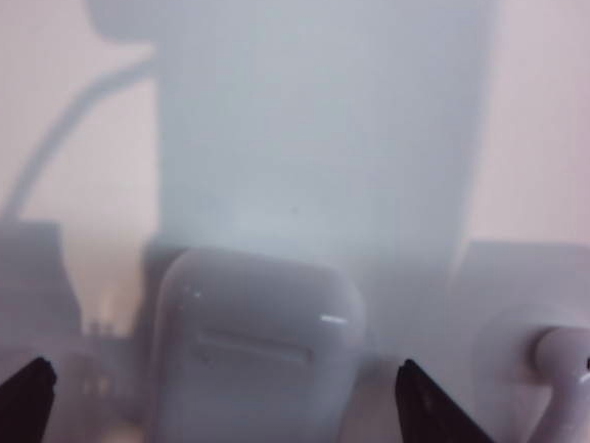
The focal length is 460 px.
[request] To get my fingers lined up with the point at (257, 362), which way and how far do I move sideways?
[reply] 6 mm right
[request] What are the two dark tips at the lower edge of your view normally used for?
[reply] Gripping objects
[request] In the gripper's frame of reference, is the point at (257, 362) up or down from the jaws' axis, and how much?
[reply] 5 mm up
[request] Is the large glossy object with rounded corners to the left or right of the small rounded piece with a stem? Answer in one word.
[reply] Left
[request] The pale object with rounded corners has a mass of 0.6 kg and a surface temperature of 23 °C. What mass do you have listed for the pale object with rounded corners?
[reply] Its listed mass is 0.6 kg.
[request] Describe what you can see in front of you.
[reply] A pale, glossy object with rounded corners and a short horizontal ridge sits near the bottom centre, in front of a light surface with soft grey shadows. A smaller white rounded piece with a stem is at the right edge. Two dark gripper tips show at the bottom, and the view is rather blurry.
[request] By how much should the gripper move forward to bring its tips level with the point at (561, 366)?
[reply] ~8 mm
